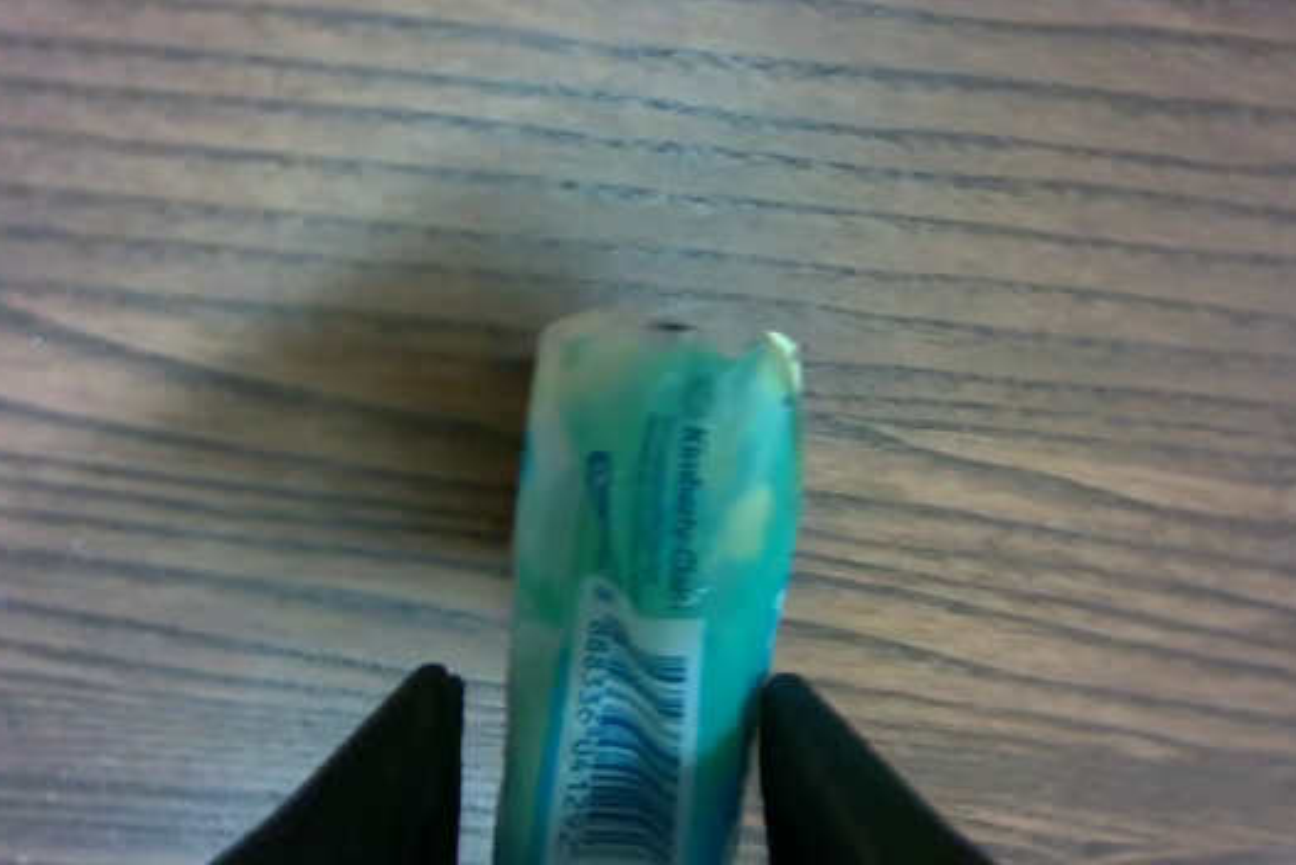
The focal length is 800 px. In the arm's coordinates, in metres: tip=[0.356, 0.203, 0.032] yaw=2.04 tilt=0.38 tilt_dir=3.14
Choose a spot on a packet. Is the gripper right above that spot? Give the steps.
Packet: pixel (664, 457)
Spot straight below the gripper: (629, 710)
Gap right in the image ≈ 0.001 m
Gap up in the image ≈ 0.033 m
Image right, in the arm's axes = (cos(yaw), sin(yaw)) = (cos(2.04), sin(2.04)) = (-0.452, 0.892)
Image up, in the arm's axes = (-sin(yaw), cos(yaw)) = (-0.892, -0.452)
Move = gap right · image right + gap up · image up = 0.001 · (-0.452, 0.892) + 0.033 · (-0.892, -0.452) = (-0.030, -0.014) m
Goal = tip + move = (0.356, 0.203) + (-0.030, -0.014) = (0.326, 0.189) m
Distance to move = √((-0.030)² + (-0.014)²) = 0.033 m
Lined up (within 0.02 m)? 0.033 ≥ 0.02, so no
